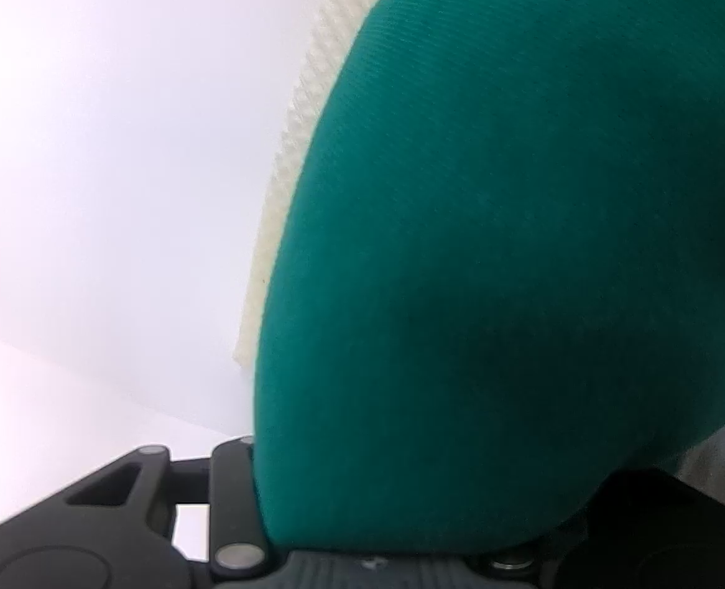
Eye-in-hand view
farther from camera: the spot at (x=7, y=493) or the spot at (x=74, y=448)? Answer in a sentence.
The spot at (x=74, y=448) is deeper.
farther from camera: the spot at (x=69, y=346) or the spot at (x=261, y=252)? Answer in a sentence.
The spot at (x=69, y=346) is deeper.
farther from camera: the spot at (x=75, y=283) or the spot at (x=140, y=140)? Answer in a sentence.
The spot at (x=75, y=283) is deeper.
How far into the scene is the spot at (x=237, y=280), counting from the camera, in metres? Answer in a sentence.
I'd say 1.56 metres.
